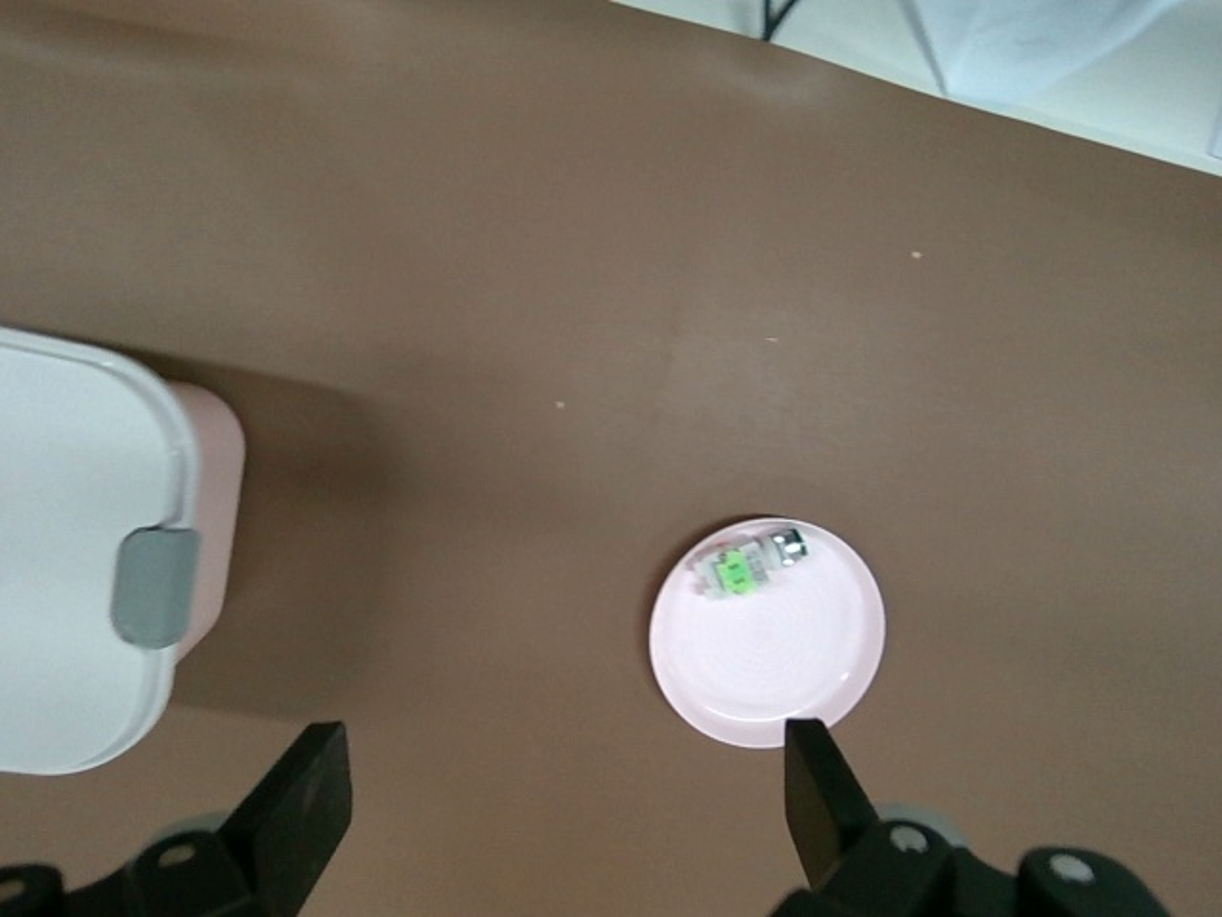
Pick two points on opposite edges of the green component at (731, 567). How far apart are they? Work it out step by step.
Real size: about 3.5 cm
Opposite edges: (725, 552), (743, 594)
Size in the image = sqrt((743 - 725)^2 + (594 - 552)^2) = 46 px
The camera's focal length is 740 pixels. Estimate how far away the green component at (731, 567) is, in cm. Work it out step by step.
Distance = focal length * real size / size in the image = 740 * 3.5 / 46 = 56.3 cm
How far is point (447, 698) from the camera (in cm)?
57.6
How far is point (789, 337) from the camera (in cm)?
56.2
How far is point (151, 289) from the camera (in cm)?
52.1
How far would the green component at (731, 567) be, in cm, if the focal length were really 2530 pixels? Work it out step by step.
Distance = focal length * real size / size in the image = 2530 * 3.5 / 46 = 192.5 cm
